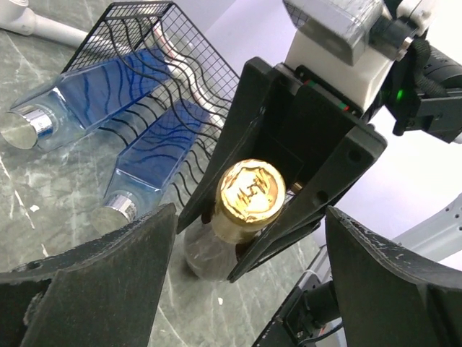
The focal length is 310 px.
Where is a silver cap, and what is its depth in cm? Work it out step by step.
Pixel: (26, 124)
Edge pixels: (5, 140), (45, 112)
Apparent span = √((45 − 5)² + (140 − 112)²) = 49 px
Actual span ≈ 4.1 cm
Distance from the camera = focal length × actual span ÷ apparent span = 310 × 4.1 ÷ 49 = 25.9 cm
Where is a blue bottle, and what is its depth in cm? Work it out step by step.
Pixel: (149, 160)
Edge pixels: (121, 152), (171, 181)
Apparent span = √((171 − 121)² + (181 − 152)²) = 58 px
Actual span ≈ 5.9 cm
Distance from the camera = focal length × actual span ÷ apparent span = 310 × 5.9 ÷ 58 = 31.5 cm
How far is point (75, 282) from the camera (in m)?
0.070
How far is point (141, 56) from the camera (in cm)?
46.2
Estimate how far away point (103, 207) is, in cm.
27.4
